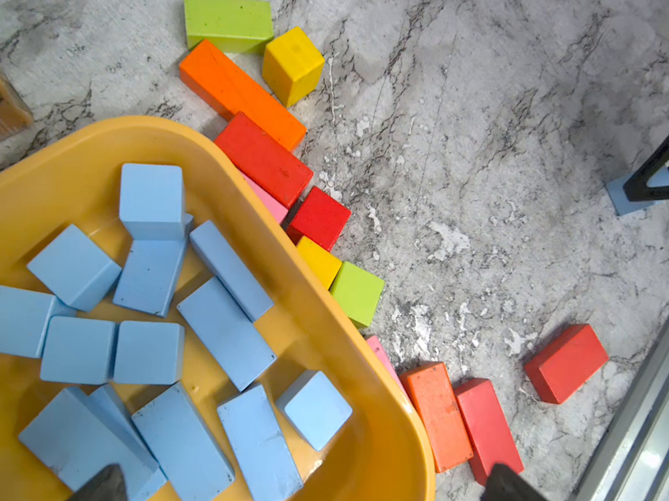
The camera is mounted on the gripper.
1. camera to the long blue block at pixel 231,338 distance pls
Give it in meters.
0.208 m
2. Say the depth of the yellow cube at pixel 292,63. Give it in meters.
0.234 m
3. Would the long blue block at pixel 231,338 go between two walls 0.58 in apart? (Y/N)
N
